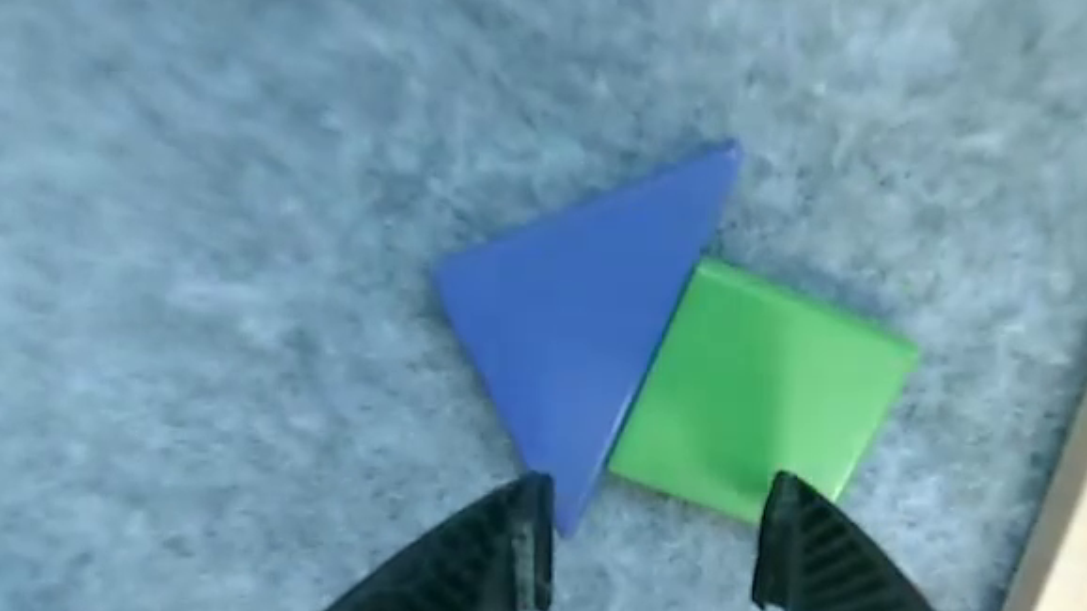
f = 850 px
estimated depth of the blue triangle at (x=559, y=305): 12.1 cm
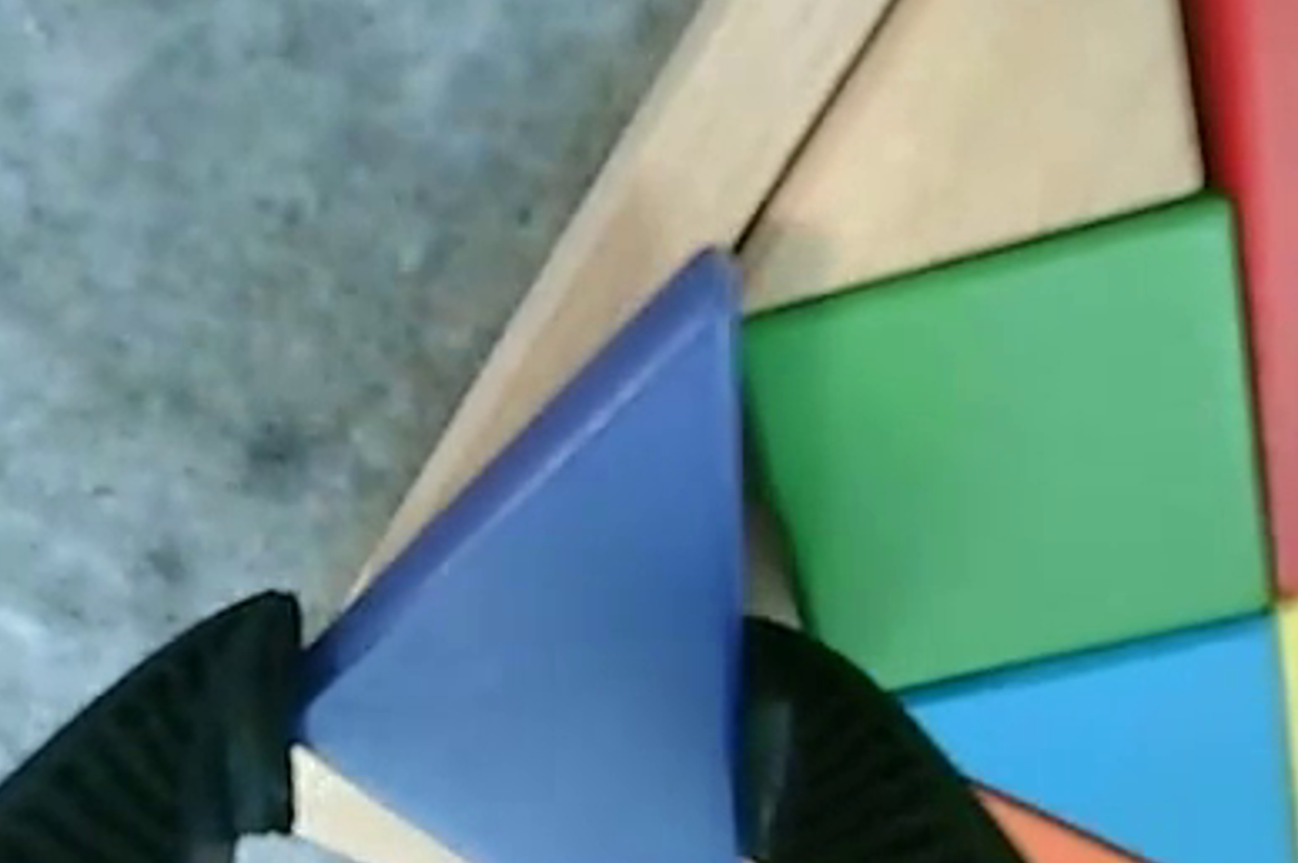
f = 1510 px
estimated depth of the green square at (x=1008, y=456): 11.3 cm
